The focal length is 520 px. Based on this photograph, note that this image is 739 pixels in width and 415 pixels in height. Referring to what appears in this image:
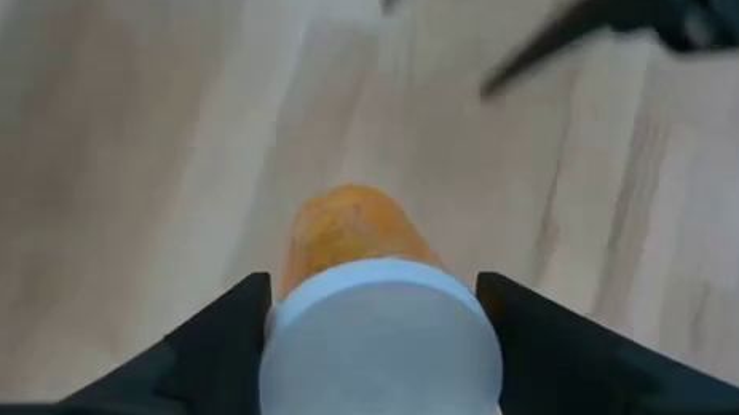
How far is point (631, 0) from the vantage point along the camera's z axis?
0.219 m

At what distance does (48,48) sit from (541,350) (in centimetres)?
35.5

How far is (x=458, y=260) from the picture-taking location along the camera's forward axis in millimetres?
336

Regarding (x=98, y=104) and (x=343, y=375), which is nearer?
(x=343, y=375)

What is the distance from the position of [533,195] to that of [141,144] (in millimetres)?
257

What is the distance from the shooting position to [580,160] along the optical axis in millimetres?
358

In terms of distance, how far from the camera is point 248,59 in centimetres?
33.5

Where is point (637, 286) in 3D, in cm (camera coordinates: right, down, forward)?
(17.5, 5.2, 35.0)

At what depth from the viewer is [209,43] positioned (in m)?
0.333

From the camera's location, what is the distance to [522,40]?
364mm

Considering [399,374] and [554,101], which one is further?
[554,101]

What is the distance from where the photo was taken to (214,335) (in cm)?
7.4

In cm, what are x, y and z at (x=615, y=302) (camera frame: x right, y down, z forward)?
(15.9, 6.2, 34.6)

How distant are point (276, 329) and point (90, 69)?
305mm

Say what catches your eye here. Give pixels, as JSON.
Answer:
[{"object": "orange bottle", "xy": [351, 230]}]

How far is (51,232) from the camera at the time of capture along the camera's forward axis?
0.302 meters

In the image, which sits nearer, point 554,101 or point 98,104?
point 98,104

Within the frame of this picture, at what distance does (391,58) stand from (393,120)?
0.043 m
